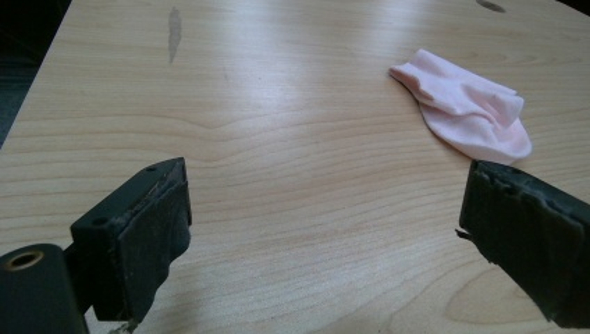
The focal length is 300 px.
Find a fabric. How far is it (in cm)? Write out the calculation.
Pixel: (469, 107)
Edge pixels: (397, 80), (529, 140)
Size in the image = sqrt((529 - 397)**2 + (140 - 80)**2) = 145 px
Physical size ~ 10.2 cm
Distance from the camera = focal length * physical size / size in the image = 300 * 10.2 / 145 = 21.1 cm
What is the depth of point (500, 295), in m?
0.13
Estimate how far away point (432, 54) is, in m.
0.25
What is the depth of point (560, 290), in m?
0.06
